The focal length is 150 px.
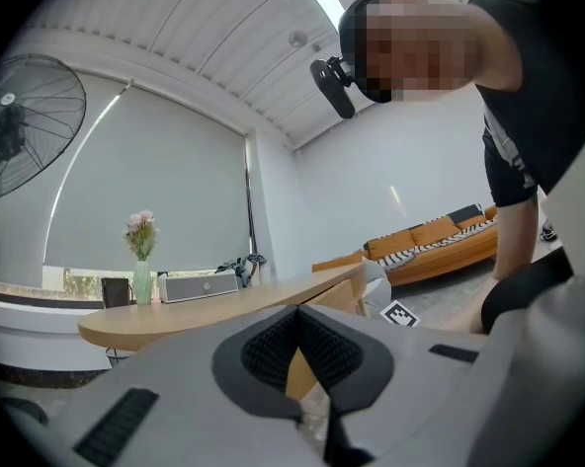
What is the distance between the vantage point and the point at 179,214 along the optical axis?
105.8 centimetres

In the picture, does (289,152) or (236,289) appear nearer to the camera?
(236,289)

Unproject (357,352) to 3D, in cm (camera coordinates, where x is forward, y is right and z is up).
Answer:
(6.0, 3.3, -6.1)

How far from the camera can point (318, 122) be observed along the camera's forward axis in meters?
2.252

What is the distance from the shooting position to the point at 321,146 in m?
2.321

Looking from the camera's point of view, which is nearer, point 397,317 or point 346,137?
point 397,317

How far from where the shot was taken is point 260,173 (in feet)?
5.578

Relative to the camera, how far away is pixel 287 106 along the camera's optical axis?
189.6 cm

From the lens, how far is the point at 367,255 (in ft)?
4.976

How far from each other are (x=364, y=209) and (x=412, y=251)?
88.4 cm

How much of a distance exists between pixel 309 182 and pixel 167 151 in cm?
198.4

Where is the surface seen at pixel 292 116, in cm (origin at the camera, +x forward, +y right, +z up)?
(210.3, 0.3, 193.2)

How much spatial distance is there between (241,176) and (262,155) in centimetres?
39.4

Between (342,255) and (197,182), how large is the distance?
1892 millimetres

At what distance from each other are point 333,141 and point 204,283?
261.5 cm

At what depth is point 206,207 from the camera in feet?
4.185

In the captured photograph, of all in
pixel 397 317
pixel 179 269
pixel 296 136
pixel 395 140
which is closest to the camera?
pixel 397 317

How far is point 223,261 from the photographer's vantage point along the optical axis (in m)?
1.297

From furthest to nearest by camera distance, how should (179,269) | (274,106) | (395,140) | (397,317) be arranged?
(274,106) → (395,140) → (179,269) → (397,317)

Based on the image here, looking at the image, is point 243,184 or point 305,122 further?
point 305,122

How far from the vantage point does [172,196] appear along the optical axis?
3.377 ft

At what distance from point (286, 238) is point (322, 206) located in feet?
2.837

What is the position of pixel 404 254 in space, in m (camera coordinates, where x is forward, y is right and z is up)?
(1.118, 0.978, -0.183)
